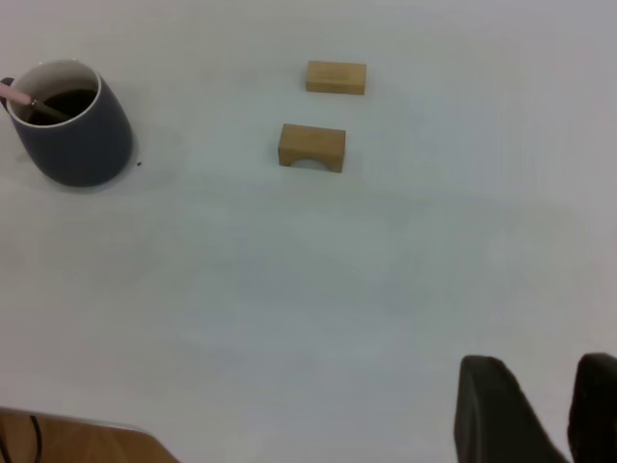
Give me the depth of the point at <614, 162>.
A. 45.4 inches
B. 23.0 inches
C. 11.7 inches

B

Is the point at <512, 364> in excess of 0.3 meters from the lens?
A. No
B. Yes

B

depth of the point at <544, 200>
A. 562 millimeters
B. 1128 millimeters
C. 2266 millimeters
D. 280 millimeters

A

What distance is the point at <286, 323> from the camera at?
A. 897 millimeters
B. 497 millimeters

B

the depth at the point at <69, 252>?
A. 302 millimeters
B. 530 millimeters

B

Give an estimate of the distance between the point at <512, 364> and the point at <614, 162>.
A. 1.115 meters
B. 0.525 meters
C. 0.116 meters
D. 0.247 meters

D

